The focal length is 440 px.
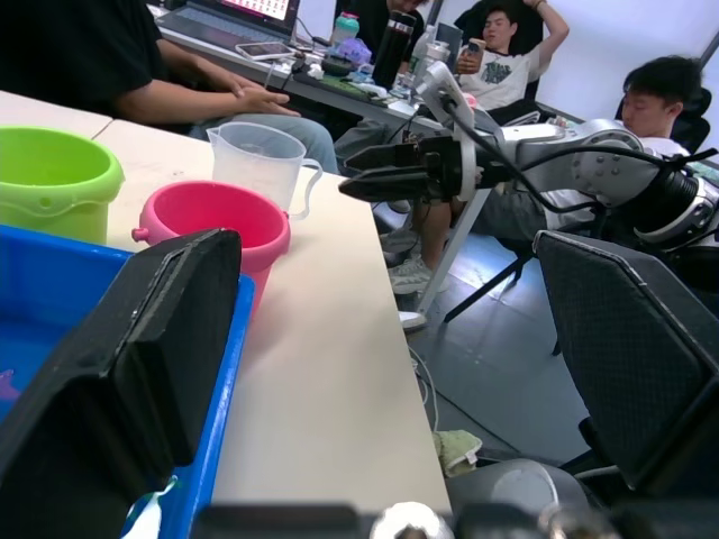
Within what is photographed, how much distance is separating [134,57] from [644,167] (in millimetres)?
889

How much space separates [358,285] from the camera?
1.523 ft

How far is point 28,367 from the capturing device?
276mm

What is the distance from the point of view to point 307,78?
1.046 m

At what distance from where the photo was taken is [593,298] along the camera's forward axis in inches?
2.99

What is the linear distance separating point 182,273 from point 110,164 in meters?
0.314

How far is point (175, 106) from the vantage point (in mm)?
894

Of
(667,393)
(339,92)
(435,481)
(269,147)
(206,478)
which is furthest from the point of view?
(339,92)

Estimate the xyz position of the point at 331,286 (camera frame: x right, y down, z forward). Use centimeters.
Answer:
(-2.5, 1.7, 45.3)

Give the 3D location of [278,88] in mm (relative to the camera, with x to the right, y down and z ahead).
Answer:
(-187, -437, 1061)

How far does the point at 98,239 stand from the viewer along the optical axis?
1.092 feet

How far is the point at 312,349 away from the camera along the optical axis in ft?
1.230

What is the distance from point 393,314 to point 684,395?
15.02 inches

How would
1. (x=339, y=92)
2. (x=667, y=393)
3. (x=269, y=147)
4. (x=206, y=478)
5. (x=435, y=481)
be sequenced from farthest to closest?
(x=339, y=92) > (x=269, y=147) > (x=435, y=481) > (x=206, y=478) > (x=667, y=393)

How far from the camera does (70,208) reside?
29.1cm

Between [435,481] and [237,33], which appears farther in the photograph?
[237,33]

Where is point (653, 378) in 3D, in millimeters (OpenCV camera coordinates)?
(43, 16, 63)

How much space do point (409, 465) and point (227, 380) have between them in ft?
0.512

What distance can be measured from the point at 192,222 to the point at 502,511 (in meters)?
0.347

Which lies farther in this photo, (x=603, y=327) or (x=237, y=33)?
(x=237, y=33)

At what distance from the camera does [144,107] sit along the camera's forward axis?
2.861 feet

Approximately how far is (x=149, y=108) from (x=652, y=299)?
3.232 ft

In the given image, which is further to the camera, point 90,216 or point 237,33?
point 237,33
